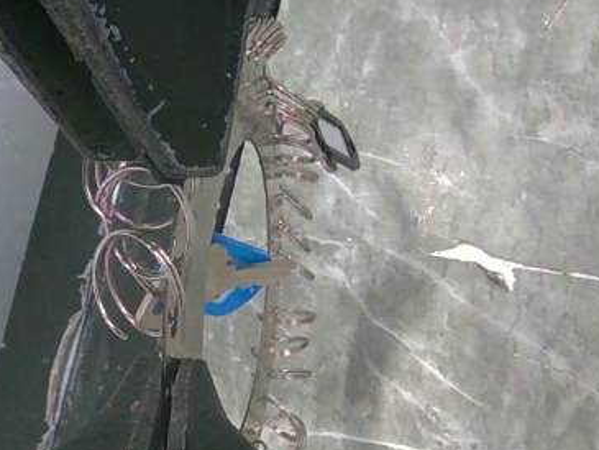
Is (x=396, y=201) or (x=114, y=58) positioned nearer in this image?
(x=114, y=58)

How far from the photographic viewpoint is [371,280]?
0.311 m

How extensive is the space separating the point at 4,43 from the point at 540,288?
9.00 inches

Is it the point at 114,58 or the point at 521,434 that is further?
the point at 521,434

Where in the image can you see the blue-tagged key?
[237,253]

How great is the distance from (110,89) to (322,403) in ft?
0.744

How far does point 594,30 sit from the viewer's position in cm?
30.3

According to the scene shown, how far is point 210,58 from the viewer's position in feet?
0.348

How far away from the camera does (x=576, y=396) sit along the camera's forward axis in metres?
0.269

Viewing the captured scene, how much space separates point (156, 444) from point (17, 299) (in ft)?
1.049

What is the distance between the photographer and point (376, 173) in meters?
0.323

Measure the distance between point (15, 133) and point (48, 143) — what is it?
1.19 inches

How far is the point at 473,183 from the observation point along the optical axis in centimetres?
30.6

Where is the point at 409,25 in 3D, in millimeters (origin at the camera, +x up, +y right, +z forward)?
(88, 47, 336)

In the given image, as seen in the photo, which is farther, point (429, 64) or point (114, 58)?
point (429, 64)

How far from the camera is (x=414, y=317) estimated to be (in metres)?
0.299

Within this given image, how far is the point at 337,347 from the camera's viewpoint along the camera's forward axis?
308 mm

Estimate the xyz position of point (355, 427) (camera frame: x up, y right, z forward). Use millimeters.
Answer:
(-84, 22, 296)
